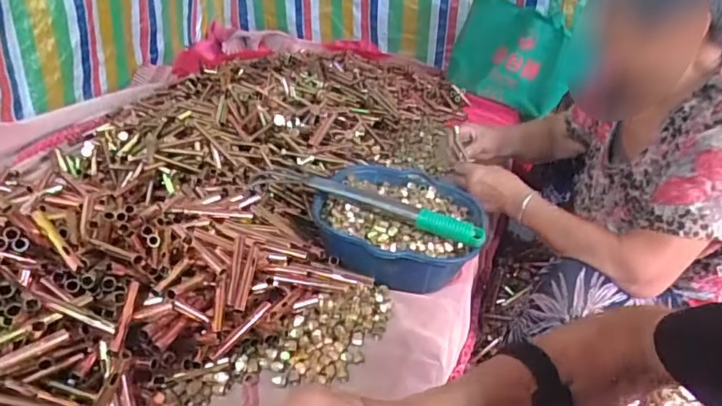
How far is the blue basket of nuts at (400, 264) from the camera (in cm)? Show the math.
Edge pixels: (314, 224), (488, 224)
Real size across the view ≈ 24.6 cm
Size in pixels = 488 - 314 = 174 px
Focal length ≈ 530 px
Depth = focal length · real size / size in pixels = 530 · 24.6 / 174 = 74.9 cm
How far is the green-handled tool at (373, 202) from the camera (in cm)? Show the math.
Edge pixels: (260, 172), (486, 237)
Real size across the view ≈ 31.8 cm
Size in pixels = √((486 - 260)² + (237 - 172)²) = 235 px
Depth = focal length · real size / size in pixels = 530 · 31.8 / 235 = 71.7 cm
